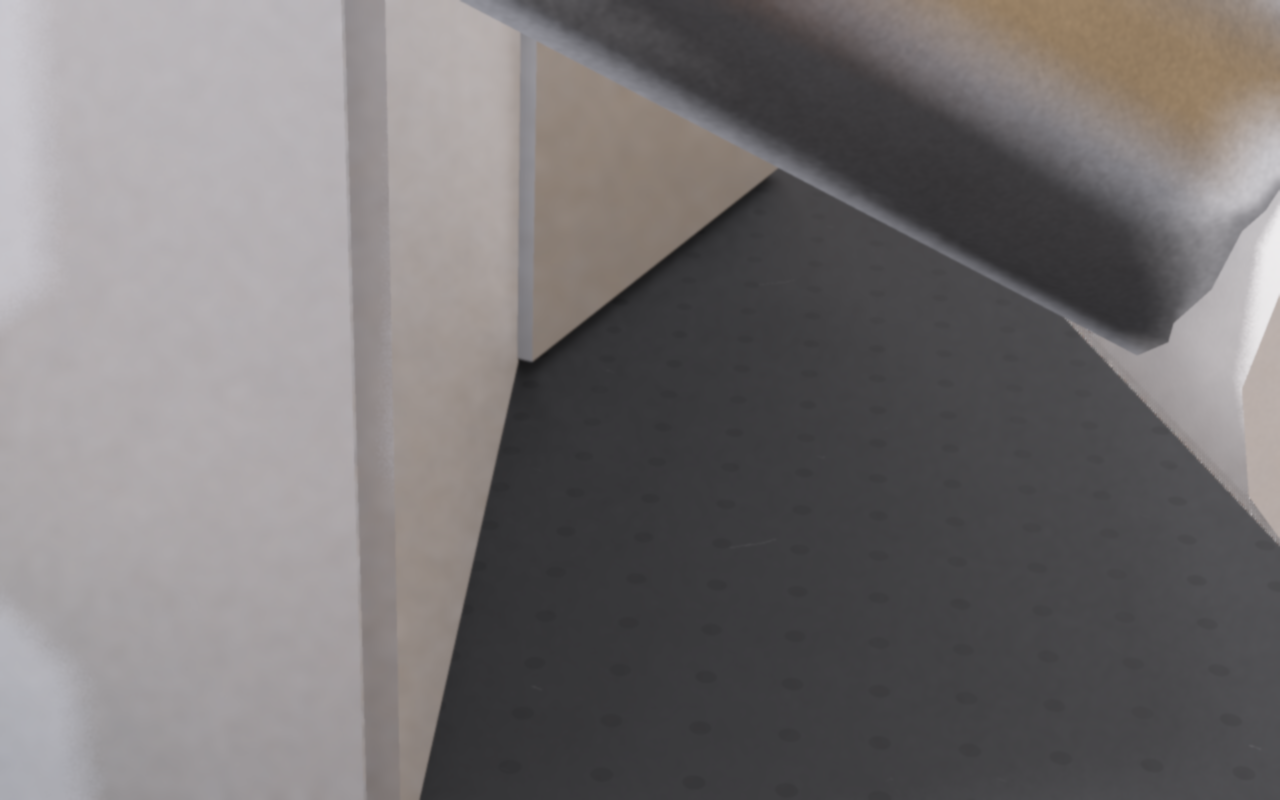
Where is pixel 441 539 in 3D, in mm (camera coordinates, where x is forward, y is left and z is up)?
(566, 51, -36)

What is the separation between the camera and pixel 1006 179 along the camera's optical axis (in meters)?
0.290

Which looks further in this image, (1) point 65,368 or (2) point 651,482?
(2) point 651,482

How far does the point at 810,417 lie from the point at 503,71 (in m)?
0.161

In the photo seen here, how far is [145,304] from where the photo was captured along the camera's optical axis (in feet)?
1.485

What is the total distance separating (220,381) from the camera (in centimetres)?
46.0

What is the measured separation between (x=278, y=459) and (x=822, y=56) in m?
0.224

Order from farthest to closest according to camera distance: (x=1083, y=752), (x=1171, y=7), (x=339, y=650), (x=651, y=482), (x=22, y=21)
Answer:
(x=651, y=482)
(x=1083, y=752)
(x=339, y=650)
(x=22, y=21)
(x=1171, y=7)

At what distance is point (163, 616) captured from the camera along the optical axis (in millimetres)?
488

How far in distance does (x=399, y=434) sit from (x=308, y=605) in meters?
0.043

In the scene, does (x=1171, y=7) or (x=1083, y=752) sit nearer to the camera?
(x=1171, y=7)

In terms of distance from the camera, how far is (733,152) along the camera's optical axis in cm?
87.5

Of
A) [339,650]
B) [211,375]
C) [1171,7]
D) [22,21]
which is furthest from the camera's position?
[339,650]

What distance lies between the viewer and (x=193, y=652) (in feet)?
1.614

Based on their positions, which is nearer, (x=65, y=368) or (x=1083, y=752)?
(x=65, y=368)

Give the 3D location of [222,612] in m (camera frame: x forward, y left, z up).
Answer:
(0.487, 0.091, -0.047)

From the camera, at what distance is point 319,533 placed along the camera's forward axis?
1.561 ft

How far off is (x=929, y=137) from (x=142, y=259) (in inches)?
8.41

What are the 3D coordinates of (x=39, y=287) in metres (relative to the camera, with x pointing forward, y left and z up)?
(0.452, 0.122, 0.023)

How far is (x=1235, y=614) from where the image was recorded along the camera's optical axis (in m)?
0.637

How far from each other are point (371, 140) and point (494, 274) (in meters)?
0.228

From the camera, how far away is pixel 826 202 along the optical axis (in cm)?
90.0

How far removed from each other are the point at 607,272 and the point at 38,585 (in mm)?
343
